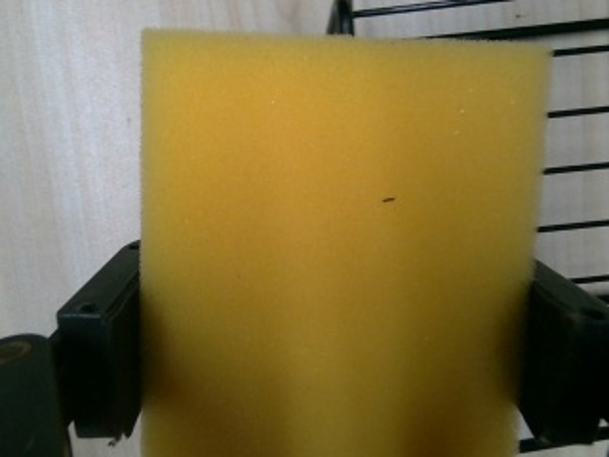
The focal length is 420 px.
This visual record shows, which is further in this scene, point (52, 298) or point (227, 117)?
point (52, 298)

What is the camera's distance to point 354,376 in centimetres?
6.6

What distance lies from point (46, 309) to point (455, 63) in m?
0.167

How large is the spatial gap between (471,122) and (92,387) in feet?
0.217

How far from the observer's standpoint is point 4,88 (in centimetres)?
14.9

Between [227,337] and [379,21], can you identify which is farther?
[379,21]

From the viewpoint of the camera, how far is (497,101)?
0.062 metres

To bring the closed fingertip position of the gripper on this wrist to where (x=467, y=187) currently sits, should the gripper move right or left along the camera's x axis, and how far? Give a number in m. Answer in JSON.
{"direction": "right", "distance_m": 0.023}

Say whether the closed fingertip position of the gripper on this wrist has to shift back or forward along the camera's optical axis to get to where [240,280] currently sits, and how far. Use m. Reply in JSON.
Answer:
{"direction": "back", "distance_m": 0.050}

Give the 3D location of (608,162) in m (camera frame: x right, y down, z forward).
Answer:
(0.118, -0.026, 0.169)

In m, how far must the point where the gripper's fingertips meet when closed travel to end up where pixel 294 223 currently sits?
0.052

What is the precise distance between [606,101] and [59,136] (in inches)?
8.32

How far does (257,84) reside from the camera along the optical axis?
58 millimetres

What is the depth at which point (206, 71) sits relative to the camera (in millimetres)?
59

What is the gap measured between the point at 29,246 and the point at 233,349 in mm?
133

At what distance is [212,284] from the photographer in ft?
0.205

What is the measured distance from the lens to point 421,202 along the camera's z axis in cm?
6.1

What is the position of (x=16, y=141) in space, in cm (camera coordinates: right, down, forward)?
(-11.1, -3.3, 15.1)

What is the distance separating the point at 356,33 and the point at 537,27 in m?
0.069

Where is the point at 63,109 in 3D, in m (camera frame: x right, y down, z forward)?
(-0.092, -0.046, 0.152)

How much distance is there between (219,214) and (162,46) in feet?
0.089

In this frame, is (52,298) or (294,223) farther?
(52,298)

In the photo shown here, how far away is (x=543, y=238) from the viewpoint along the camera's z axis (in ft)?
0.556

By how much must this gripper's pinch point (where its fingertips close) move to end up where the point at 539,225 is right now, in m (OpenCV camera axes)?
(0.092, -0.008, 0.057)

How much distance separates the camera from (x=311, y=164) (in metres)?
0.059
